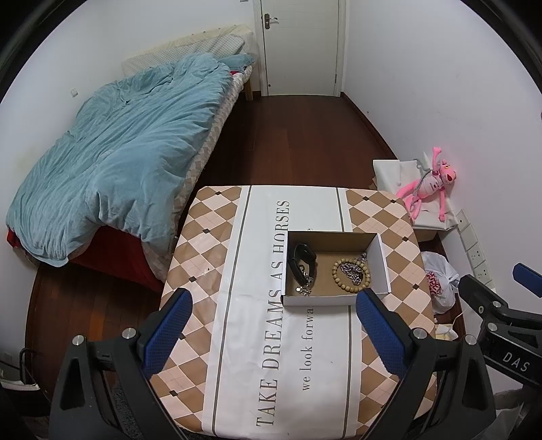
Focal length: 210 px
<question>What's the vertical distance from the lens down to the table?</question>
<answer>374mm</answer>
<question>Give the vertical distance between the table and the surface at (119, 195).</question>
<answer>132mm</answer>
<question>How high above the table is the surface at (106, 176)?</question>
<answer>166mm</answer>
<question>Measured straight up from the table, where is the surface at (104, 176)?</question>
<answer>169mm</answer>
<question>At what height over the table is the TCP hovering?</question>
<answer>247mm</answer>
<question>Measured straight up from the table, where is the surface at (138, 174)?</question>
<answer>132mm</answer>
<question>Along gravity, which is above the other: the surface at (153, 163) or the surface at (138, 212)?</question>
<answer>The surface at (153, 163)</answer>
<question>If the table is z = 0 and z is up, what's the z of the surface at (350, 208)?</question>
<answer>0mm</answer>
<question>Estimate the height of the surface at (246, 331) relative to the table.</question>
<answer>0mm</answer>
